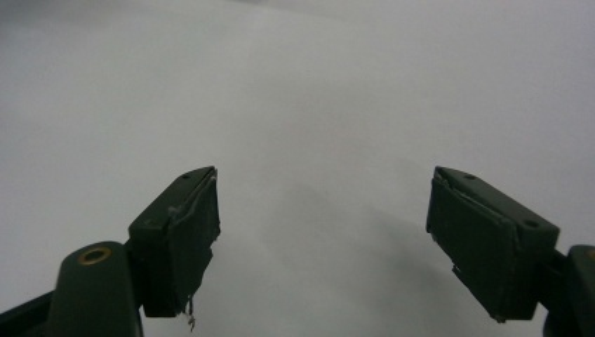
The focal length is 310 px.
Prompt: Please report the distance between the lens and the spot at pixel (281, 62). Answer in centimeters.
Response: 17.1

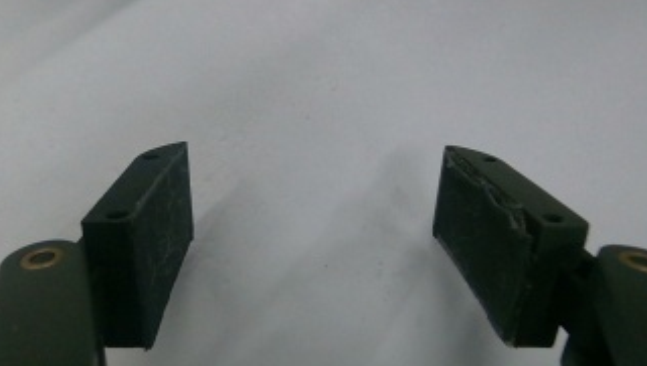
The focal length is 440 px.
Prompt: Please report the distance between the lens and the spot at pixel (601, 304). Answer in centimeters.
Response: 6.4

